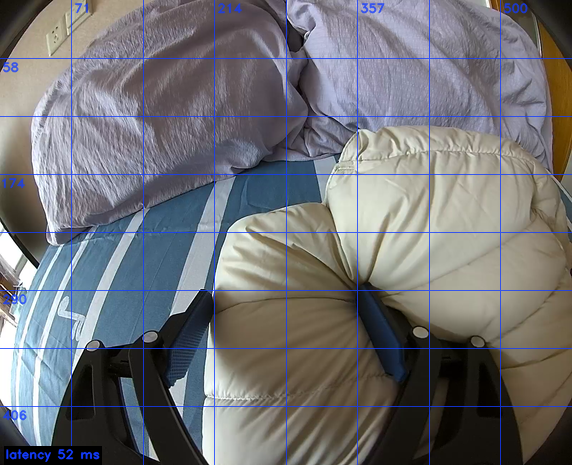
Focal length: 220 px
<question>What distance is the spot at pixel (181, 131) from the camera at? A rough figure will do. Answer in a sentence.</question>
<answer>The z-distance from the camera to the spot at pixel (181, 131) is 21 cm.</answer>
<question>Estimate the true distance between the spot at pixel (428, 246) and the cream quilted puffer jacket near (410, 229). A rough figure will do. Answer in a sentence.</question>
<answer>The segment joining the spot at pixel (428, 246) and the cream quilted puffer jacket near (410, 229) has a length of 1 cm.</answer>
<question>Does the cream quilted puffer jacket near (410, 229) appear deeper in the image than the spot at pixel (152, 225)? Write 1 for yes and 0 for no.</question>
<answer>0</answer>
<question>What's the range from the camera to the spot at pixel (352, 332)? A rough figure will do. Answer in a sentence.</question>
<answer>Seen from the camera, the spot at pixel (352, 332) lies at a depth of 9 cm.</answer>
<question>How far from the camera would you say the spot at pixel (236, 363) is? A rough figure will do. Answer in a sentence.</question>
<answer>From the look of it, the spot at pixel (236, 363) is 8 cm from the camera.</answer>
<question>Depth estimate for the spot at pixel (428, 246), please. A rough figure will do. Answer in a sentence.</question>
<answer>In this image, the depth of the spot at pixel (428, 246) is roughly 8 cm.</answer>
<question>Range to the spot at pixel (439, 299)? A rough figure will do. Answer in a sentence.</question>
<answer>The range from the camera to the spot at pixel (439, 299) is 7 cm.</answer>
